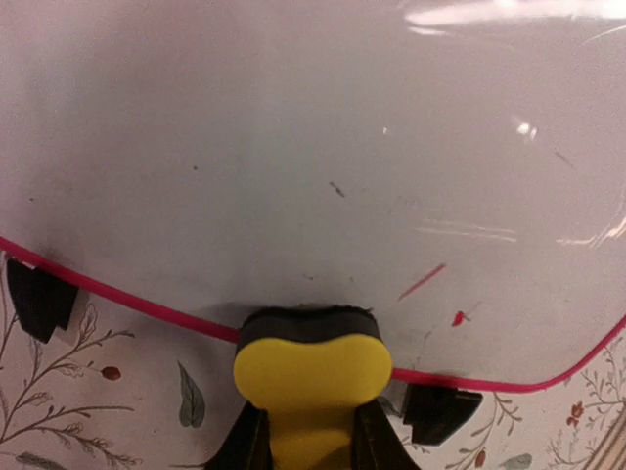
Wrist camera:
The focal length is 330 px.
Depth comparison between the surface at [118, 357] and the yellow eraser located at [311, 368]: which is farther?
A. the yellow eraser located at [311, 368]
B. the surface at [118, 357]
B.
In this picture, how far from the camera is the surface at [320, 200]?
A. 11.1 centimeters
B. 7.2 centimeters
B.
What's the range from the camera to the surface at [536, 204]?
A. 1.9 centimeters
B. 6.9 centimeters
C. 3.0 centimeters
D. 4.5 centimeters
B.
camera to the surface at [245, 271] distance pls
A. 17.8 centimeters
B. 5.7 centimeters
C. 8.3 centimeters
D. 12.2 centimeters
C.
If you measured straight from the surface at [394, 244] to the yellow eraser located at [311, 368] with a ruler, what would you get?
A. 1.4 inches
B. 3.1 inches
A.
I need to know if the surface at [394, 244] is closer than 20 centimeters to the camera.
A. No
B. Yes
B.
